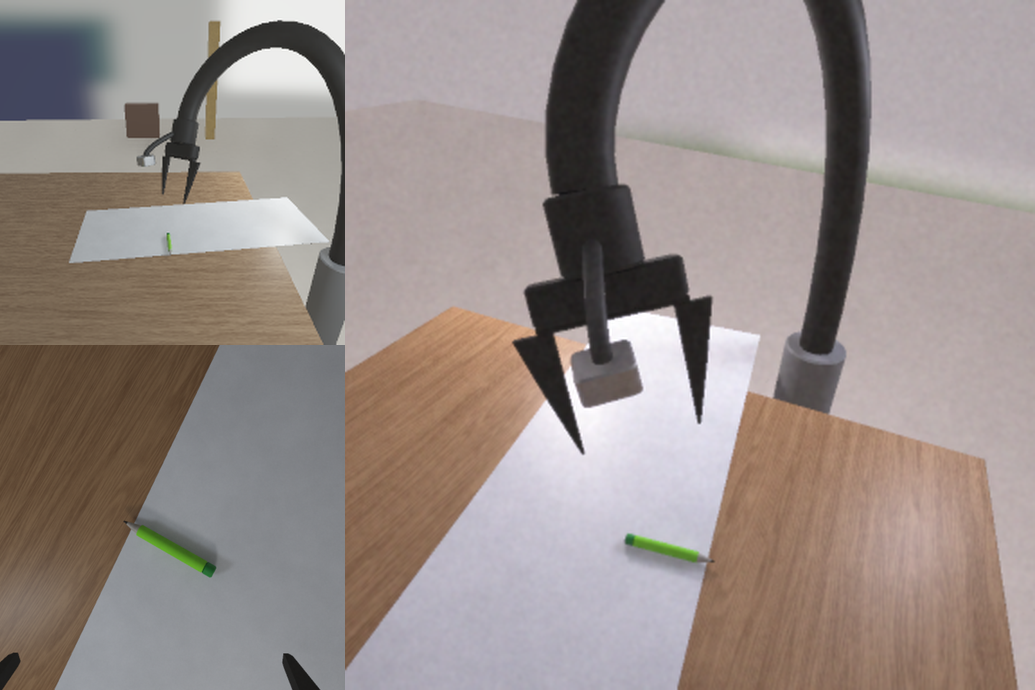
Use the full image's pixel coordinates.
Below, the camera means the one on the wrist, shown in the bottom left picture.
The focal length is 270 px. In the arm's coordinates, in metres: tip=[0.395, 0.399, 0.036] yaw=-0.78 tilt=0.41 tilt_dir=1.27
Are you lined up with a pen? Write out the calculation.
Pen: at (173, 549)
Where the gripper would land: (200, 582)
Gap right in the picture ≈ -0.018 m
Gap up in the picture ≈ 0.027 m
Picture right, in the arm's axes = (cos(yaw), sin(yaw)) = (cos(-0.78), sin(-0.78)) = (0.711, -0.703)
Picture up, in the arm's axes = (-sin(yaw), cos(yaw)) = (0.703, 0.711)
Move = gap right × picture right + gap up × picture up = -0.018 × (0.711, -0.703) + 0.027 × (0.703, 0.711) = (0.006, 0.032) m
Goal = tip + move = (0.395, 0.399) + (0.006, 0.032) = (0.401, 0.431) m
Length of the move = √(0.006² + 0.032²) = 0.033 m
Lined up (within 0.02 m)? 0.033 ≥ 0.02, so no
